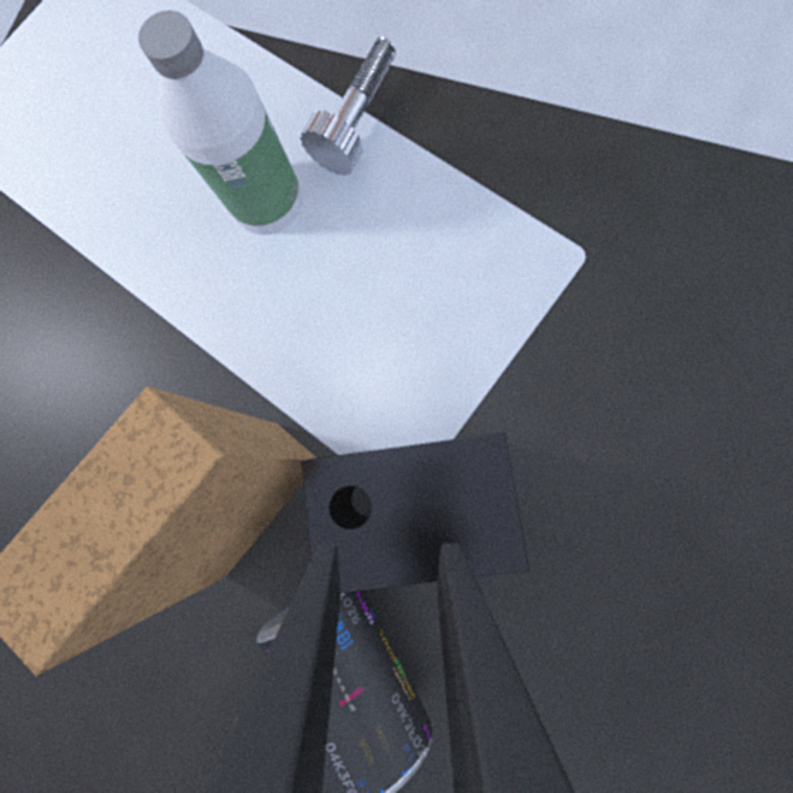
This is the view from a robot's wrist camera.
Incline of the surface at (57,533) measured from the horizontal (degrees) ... 0
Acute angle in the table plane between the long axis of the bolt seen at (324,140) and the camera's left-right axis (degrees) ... 63
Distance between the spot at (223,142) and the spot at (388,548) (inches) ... 11
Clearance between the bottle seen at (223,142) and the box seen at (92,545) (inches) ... 6
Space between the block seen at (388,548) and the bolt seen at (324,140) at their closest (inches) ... 9
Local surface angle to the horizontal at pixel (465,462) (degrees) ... 0
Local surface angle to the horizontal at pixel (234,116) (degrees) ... 58
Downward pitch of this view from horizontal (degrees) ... 80
